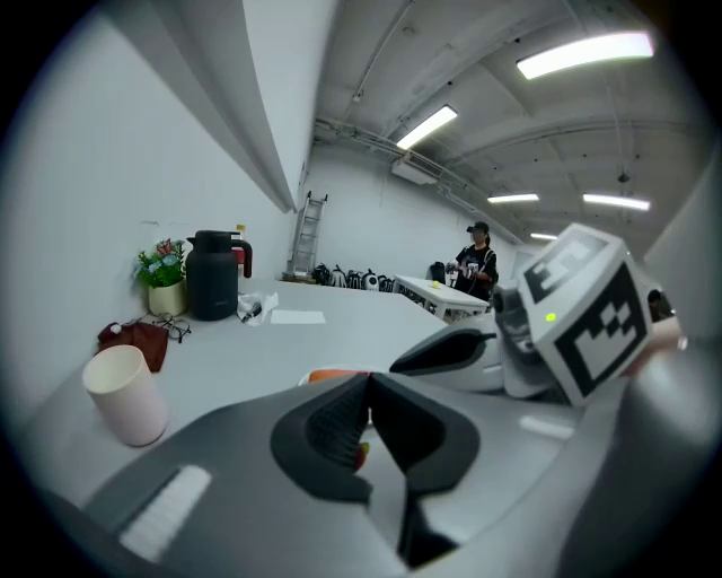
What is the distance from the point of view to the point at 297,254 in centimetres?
320.8

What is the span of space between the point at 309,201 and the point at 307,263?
4.084ft

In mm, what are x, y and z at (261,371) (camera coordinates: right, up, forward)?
(-181, -148, 259)

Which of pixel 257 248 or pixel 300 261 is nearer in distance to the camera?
pixel 257 248

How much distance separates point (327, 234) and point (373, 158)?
2027mm

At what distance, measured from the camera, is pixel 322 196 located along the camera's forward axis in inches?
123.41

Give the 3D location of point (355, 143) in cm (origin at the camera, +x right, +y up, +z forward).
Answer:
(-14.6, 303.6, 292.5)

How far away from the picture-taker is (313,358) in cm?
33.0

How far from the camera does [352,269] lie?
143.74 inches

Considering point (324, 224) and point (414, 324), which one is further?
point (324, 224)

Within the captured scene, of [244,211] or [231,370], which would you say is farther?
[244,211]

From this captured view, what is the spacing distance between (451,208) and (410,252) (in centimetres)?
183.5

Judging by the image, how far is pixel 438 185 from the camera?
3488 mm

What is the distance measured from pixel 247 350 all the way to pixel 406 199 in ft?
13.897

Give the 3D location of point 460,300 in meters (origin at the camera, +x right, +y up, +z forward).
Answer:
(0.737, -0.089, 1.179)

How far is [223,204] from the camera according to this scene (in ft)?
2.069

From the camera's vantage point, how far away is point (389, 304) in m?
0.776

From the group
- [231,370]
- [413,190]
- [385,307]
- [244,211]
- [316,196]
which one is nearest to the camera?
[231,370]

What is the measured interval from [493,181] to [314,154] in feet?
14.315

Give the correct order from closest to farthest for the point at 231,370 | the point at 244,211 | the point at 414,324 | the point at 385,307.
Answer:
1. the point at 231,370
2. the point at 414,324
3. the point at 385,307
4. the point at 244,211

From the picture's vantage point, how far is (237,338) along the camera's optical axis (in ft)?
1.058

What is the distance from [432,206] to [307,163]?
10.060ft

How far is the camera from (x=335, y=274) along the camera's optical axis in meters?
3.075
